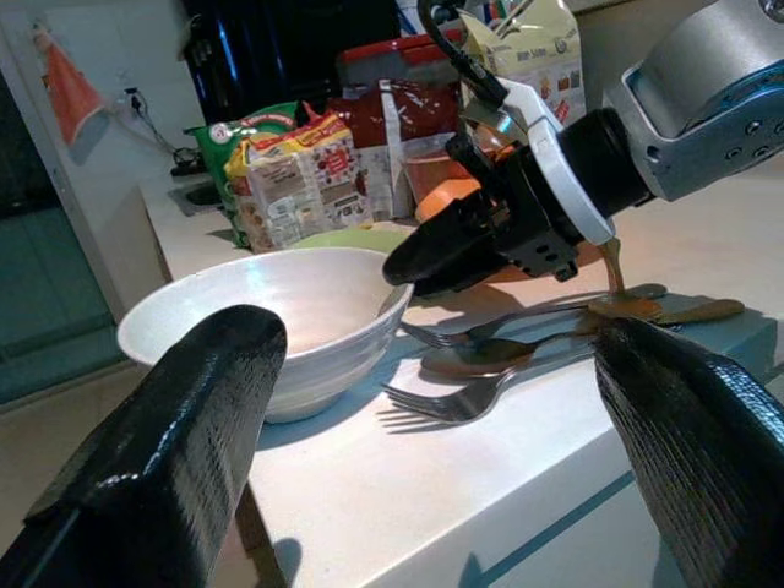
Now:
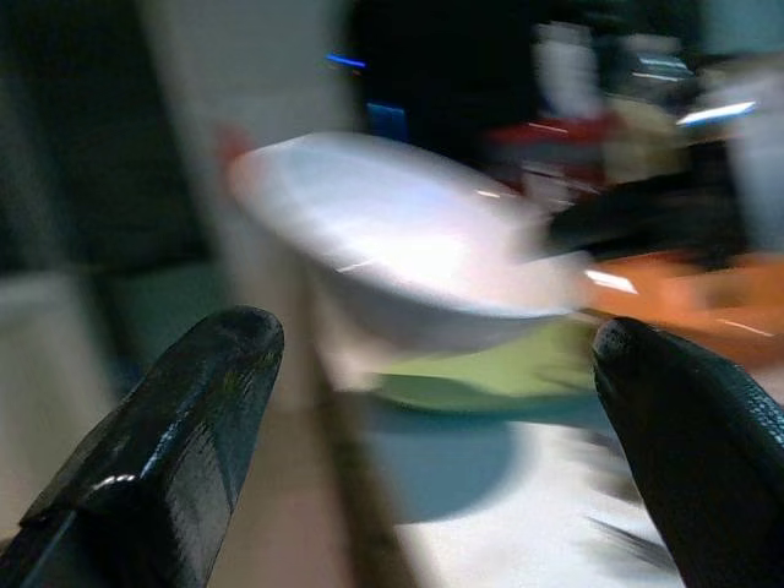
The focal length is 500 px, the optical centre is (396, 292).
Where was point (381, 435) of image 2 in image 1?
hidden
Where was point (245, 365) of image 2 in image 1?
on the gripper
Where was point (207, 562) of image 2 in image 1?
on the gripper
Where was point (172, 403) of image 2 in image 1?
on the gripper
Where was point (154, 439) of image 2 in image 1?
on the gripper
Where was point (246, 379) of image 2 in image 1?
on the gripper
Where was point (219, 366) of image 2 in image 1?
on the gripper
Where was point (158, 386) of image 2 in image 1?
on the gripper
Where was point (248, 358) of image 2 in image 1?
on the gripper
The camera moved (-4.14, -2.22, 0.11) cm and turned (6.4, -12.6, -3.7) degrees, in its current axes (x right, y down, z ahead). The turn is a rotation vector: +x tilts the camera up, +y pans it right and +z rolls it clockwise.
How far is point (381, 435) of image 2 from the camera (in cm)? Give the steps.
Match in image 1: hidden, so can't triangulate
Depth by eye ≈ 36.3 cm
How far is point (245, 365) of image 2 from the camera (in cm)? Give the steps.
Match in image 1: it moves with the camera, so can't triangulate
Depth by eye ≈ 7.6 cm
